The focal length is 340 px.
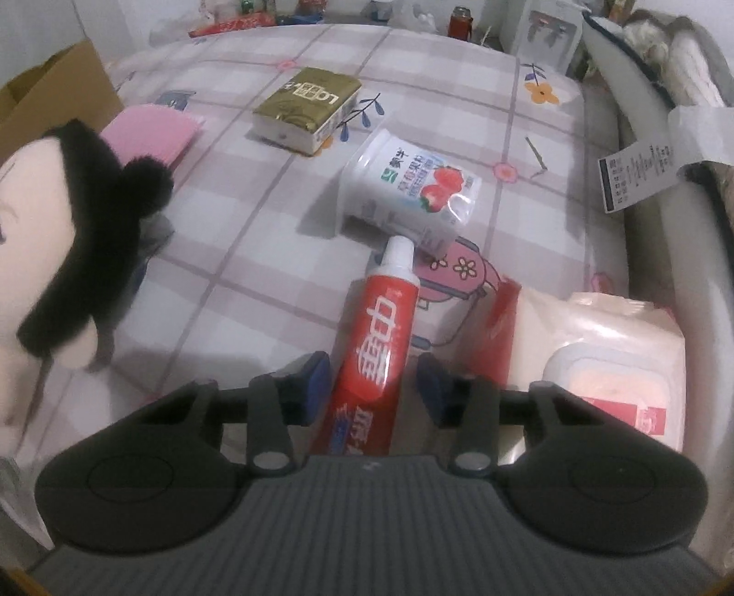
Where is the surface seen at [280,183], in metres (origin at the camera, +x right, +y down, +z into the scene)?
(-0.064, -0.070, 0.225)

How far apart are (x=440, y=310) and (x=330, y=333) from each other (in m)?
0.06

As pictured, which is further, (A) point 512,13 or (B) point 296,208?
(A) point 512,13

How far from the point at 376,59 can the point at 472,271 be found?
0.23 m

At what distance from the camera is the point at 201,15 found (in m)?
0.95

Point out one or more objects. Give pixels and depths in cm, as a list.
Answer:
- white strawberry-print pouch [408, 188]: 16.2 cm
- red toothpaste tube [380, 330]: 13.5 cm
- gold tissue pack [307, 107]: 22.6 cm

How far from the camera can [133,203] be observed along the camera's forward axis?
0.494 feet

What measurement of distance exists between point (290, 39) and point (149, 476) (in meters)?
0.41

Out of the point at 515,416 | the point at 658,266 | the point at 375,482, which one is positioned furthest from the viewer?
the point at 658,266

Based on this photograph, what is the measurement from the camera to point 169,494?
0.04m

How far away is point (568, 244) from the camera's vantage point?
0.671ft

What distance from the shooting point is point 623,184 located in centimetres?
18.9

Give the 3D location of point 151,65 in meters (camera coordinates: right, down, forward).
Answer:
(-0.303, -0.300, 0.322)

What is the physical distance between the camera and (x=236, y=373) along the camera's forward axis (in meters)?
0.17

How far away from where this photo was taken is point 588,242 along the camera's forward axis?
0.20 metres

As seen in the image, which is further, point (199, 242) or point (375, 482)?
point (199, 242)

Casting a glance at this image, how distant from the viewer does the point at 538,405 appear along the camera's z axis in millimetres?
75

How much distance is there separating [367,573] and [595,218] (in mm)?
258
